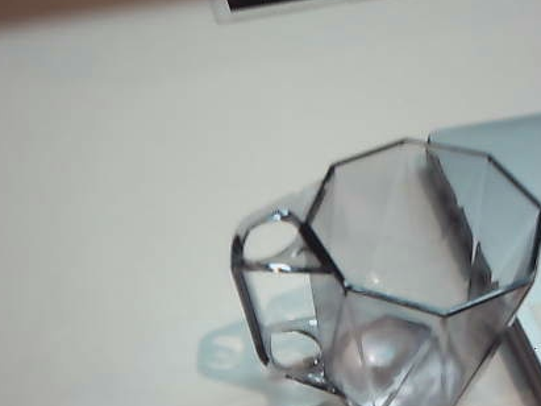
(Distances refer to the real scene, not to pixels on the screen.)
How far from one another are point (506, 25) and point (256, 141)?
23.1 centimetres

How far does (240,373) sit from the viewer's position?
283mm

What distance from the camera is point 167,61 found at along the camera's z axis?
0.483 meters

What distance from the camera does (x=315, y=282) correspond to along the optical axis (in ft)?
0.681

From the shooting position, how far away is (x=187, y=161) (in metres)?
0.396

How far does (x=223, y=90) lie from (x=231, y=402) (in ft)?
0.820

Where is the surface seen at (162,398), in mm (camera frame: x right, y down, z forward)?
(-51, 92, 276)

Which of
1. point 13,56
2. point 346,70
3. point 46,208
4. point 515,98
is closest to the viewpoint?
point 46,208

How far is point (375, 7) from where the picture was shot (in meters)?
0.517

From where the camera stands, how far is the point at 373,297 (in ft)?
0.602

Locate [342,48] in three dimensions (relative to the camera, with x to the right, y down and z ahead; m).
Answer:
(0.056, -0.120, 0.477)

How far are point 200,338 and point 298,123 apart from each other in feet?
0.585

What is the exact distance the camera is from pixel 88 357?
11.60 inches

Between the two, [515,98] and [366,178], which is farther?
[515,98]

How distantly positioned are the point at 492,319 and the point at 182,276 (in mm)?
182

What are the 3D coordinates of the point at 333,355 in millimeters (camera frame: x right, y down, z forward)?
(25, 59, 229)

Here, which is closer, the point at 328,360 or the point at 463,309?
the point at 463,309

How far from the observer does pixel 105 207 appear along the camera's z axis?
37.0cm

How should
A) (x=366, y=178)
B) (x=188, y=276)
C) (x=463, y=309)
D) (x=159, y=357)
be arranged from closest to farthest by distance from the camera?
(x=463, y=309) < (x=366, y=178) < (x=159, y=357) < (x=188, y=276)

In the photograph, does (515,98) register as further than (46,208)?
Yes

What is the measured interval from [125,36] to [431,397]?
0.402 m

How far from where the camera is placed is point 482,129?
36.2 cm

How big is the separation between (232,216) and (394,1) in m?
0.274
